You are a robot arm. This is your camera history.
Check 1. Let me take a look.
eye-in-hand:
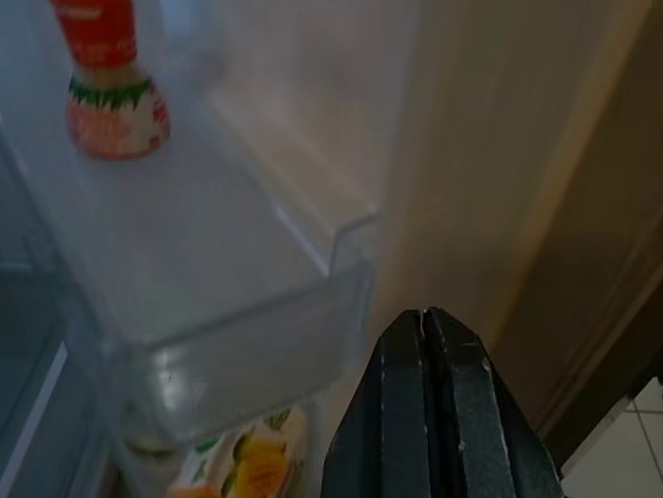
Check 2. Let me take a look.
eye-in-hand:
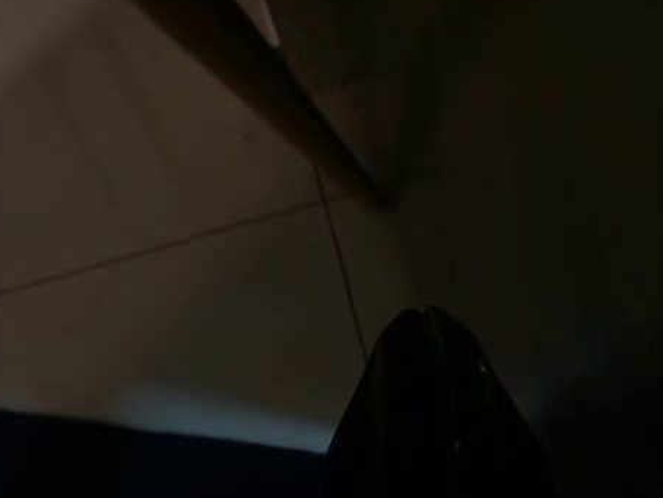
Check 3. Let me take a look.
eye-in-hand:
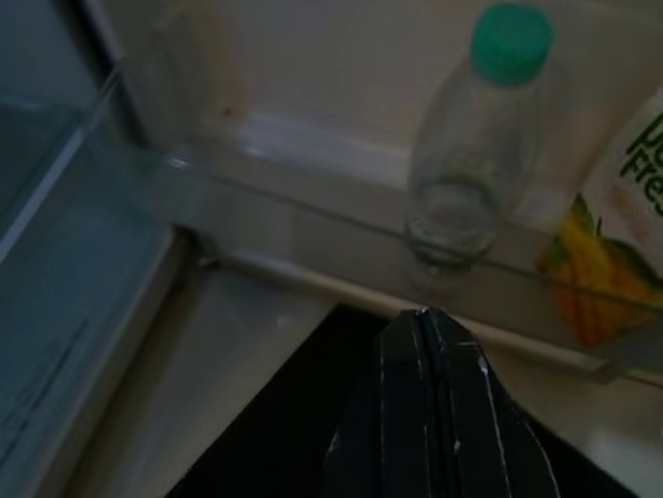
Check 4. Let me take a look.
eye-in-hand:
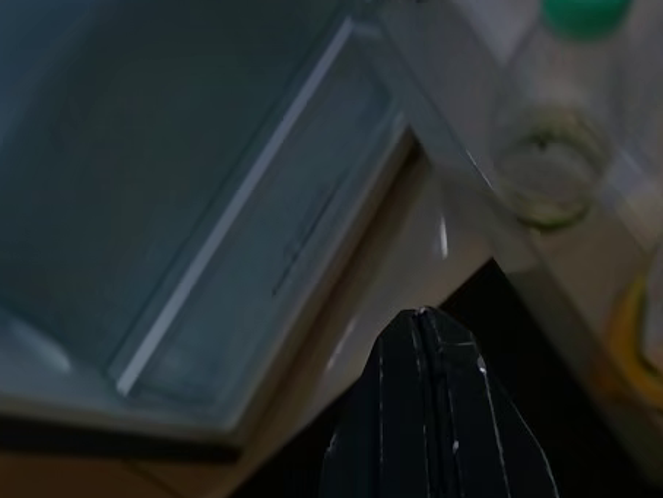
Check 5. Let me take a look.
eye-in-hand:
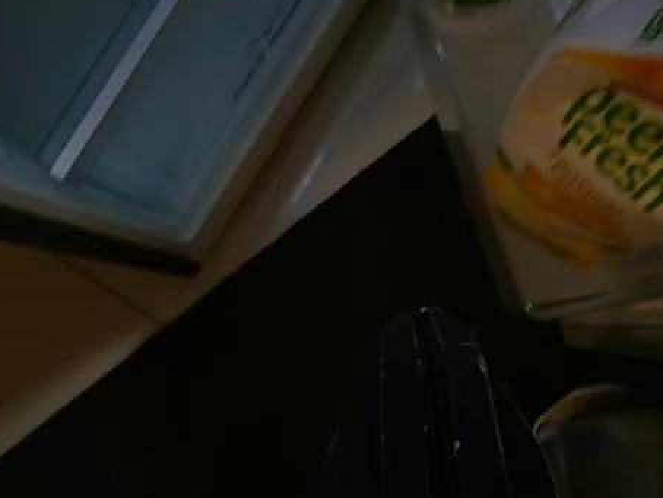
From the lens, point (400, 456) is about 70mm away.
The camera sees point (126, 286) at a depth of 734mm.
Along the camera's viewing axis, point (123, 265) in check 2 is 694mm out.
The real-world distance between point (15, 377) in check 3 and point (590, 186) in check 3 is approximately 523mm.
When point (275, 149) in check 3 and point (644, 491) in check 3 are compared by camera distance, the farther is point (644, 491) in check 3.
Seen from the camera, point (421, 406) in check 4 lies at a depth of 78mm.
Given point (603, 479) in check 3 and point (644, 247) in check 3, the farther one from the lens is point (603, 479) in check 3.
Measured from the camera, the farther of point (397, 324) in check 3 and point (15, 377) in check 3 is point (15, 377) in check 3.
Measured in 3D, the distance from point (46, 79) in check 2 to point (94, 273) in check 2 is 294mm.
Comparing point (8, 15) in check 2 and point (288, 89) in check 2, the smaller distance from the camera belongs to point (288, 89) in check 2.
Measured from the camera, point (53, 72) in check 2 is 806mm away.
